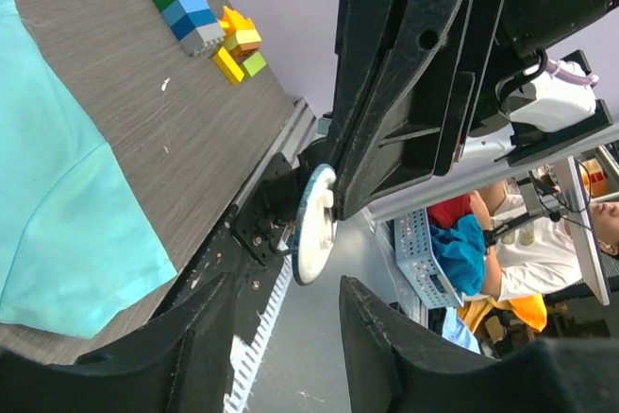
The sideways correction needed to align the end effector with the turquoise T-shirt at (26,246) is eighteen centimetres left.
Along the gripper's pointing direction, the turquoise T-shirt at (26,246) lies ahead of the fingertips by nine centimetres.
